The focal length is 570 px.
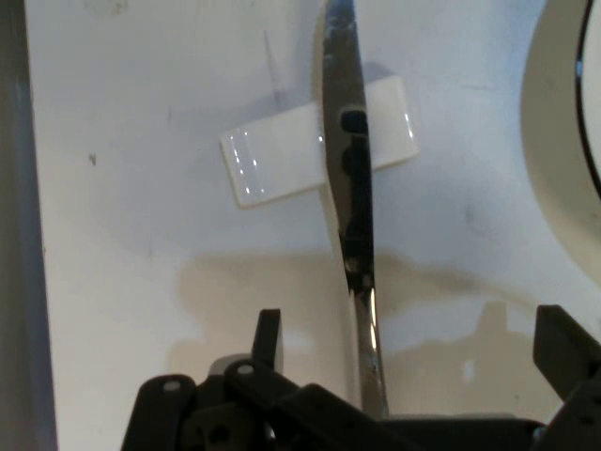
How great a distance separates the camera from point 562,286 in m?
0.221

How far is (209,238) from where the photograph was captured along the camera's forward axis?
24.0 cm

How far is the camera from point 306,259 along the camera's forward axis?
23.5 centimetres

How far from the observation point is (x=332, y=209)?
0.231m

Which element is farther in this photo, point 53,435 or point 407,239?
point 53,435

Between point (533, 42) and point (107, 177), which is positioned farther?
point (107, 177)

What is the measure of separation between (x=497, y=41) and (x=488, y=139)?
37 mm

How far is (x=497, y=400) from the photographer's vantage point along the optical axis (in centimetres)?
22.8

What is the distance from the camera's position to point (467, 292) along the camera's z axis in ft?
0.744

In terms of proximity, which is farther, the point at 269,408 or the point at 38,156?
the point at 38,156

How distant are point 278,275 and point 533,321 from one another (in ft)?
0.337

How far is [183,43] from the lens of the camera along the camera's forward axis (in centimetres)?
23.5

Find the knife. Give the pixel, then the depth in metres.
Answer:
[350, 188], 0.216 metres

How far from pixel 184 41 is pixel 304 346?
0.135 meters

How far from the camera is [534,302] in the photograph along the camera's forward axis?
0.224 m

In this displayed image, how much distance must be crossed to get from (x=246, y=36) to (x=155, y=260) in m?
0.101

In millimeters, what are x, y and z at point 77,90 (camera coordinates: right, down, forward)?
(-95, -57, 243)

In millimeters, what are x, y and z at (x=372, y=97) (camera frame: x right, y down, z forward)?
(27, -49, 217)
